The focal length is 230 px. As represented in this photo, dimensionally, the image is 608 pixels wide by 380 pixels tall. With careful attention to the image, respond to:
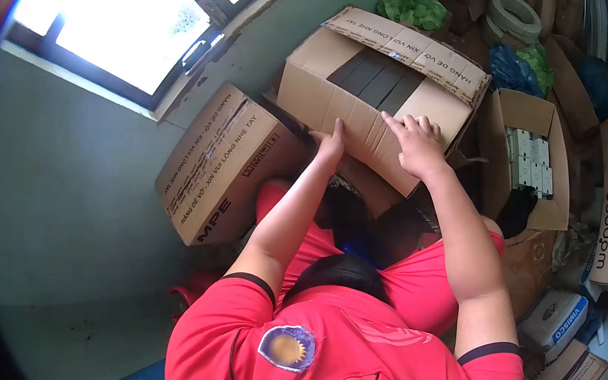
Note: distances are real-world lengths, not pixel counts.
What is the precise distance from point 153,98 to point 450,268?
0.910m

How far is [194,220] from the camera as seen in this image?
632 mm

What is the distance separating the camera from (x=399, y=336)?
0.802ft

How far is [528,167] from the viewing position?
0.504m

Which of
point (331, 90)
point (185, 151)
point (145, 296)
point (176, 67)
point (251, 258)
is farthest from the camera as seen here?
point (145, 296)

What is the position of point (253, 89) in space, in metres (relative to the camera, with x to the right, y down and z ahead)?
(-0.187, -0.360, 0.751)

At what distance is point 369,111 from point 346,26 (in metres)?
0.292

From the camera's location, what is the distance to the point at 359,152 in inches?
21.85

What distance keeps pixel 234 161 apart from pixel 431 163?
49.1cm

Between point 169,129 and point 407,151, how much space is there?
27.08 inches

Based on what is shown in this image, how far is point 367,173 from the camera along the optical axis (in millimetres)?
671

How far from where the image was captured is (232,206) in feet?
2.152

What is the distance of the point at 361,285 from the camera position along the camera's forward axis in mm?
418

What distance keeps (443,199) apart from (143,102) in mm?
848

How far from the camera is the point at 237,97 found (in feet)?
2.071

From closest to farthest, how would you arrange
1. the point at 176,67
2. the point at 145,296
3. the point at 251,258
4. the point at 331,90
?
the point at 251,258 < the point at 331,90 < the point at 176,67 < the point at 145,296

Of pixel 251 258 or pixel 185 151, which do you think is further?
pixel 185 151

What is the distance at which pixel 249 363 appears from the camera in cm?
16.1

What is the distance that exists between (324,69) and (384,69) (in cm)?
26.3

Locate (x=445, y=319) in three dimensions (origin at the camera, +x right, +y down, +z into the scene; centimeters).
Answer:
(28.3, 26.8, 34.6)

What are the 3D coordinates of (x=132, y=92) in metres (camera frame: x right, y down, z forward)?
(-0.541, -0.300, 0.514)

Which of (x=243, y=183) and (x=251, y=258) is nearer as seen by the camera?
(x=251, y=258)
